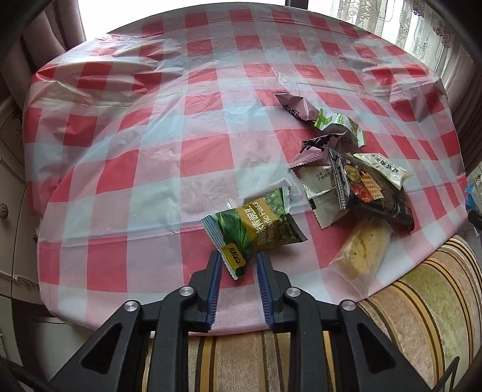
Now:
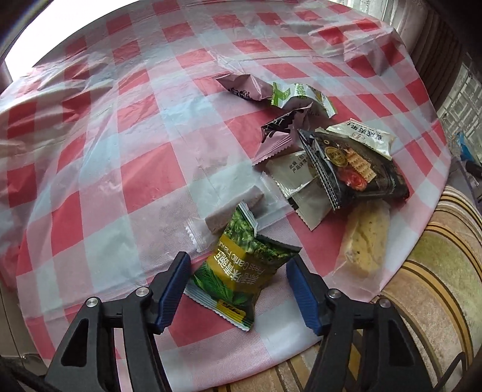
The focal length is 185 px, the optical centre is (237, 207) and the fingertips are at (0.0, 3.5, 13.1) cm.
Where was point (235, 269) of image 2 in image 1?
[263, 225]
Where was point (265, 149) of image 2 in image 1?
[300, 158]
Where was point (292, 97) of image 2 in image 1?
[332, 123]
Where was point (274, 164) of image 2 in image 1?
[305, 171]
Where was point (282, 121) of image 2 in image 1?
[319, 140]
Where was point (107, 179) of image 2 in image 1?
[167, 148]
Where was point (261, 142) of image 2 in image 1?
[299, 152]
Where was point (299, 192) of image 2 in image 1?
[319, 196]
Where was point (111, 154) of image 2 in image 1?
[174, 129]
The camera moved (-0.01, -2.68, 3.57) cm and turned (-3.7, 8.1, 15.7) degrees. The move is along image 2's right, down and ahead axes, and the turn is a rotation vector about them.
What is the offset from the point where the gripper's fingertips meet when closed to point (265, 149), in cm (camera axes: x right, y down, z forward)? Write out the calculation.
In image 1: (300, 158)
Lens distortion: too large to triangulate
Depth ≈ 14.3 cm
Right of the camera = (x - centre x) · depth / focal length = (265 - 237) · 14.3 / 185 = 2.2 cm
Down from the camera = (y - centre y) · depth / focal length = (149 - 207) · 14.3 / 185 = -4.5 cm
From the fingertips = (right, down, depth) - fingertips = (2.2, -4.5, 14.3) - (0.0, 3.5, 13.1) = (2.2, -8.0, 1.2) cm
Would the fingertips close on that exact spot? no
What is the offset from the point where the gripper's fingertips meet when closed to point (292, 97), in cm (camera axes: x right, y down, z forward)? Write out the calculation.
In image 1: (332, 123)
Lens distortion: too large to triangulate
Depth ≈ 15.4 cm
Right of the camera ≈ 5.3 cm
Down from the camera ≈ -10.8 cm
From the fingertips = (right, down, depth) - fingertips = (5.3, -10.8, 15.4) - (0.0, 3.5, 13.1) = (5.3, -14.3, 2.3) cm
Would the fingertips close on that exact spot? no
